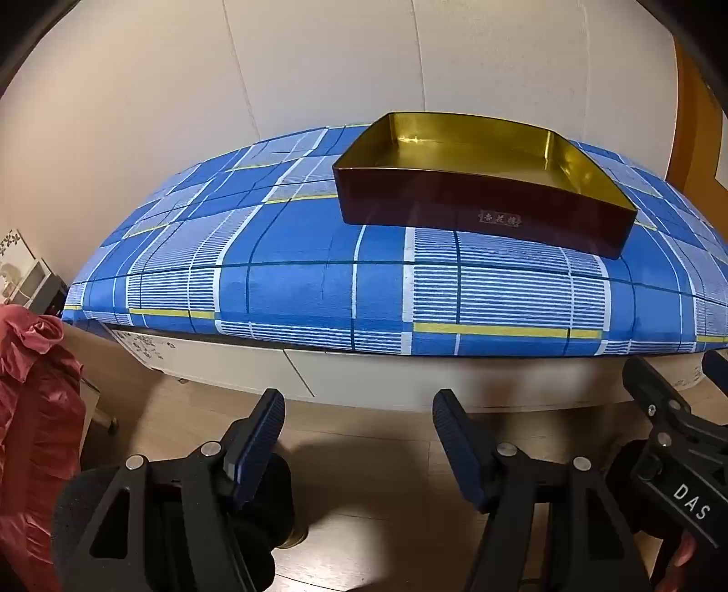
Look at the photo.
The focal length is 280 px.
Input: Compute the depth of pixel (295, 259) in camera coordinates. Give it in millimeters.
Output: ~209 mm.
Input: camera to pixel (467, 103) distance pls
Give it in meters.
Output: ~0.421 m.
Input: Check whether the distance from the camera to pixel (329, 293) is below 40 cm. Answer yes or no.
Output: Yes.
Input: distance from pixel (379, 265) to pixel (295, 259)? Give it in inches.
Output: ~2.6 in.
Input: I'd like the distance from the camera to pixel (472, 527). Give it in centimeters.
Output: ~35.3 cm.
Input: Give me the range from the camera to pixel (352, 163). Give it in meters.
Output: ~0.221 m.
